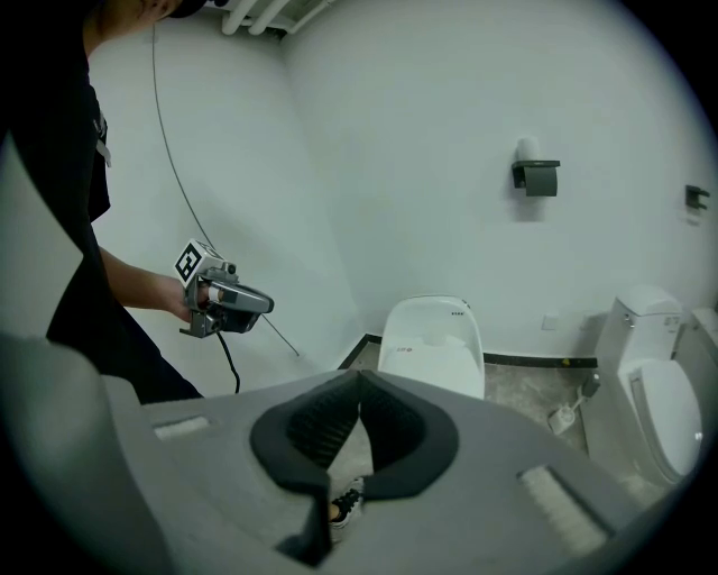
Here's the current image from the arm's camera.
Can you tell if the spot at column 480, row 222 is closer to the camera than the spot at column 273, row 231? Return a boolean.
True
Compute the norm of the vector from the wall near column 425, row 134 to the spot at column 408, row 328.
888 millimeters
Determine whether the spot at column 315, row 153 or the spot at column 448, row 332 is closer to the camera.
The spot at column 448, row 332
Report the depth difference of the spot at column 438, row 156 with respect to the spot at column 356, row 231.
-413 millimeters
